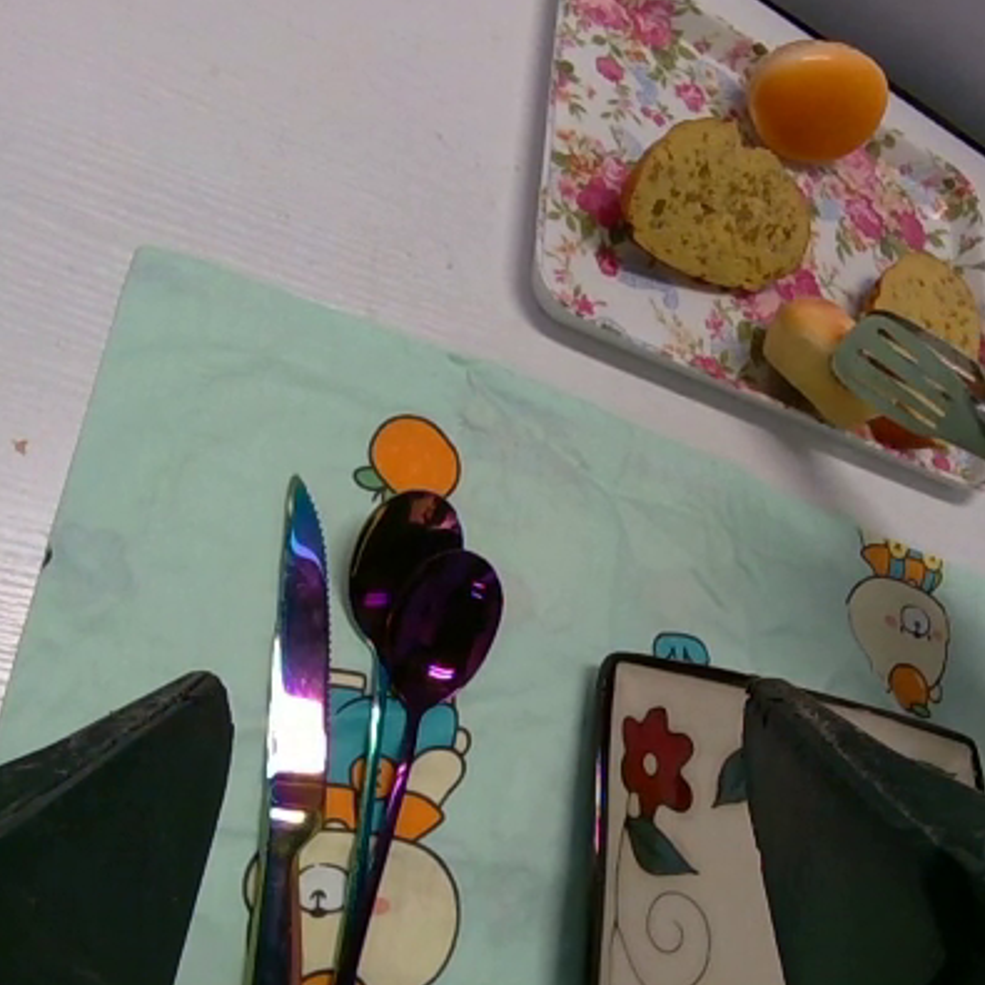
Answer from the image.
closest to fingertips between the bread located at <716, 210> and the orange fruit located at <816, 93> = the bread
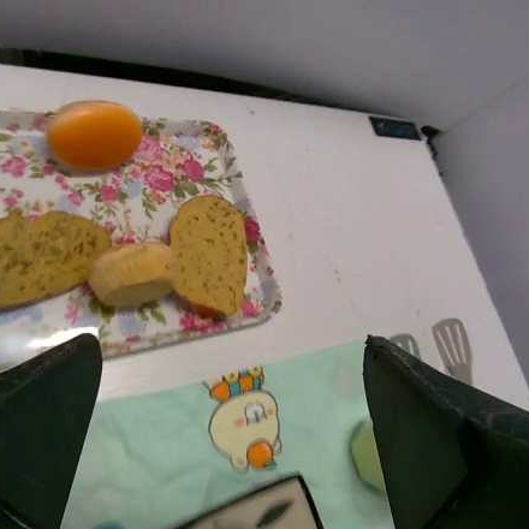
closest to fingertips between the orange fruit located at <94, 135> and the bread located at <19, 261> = the bread
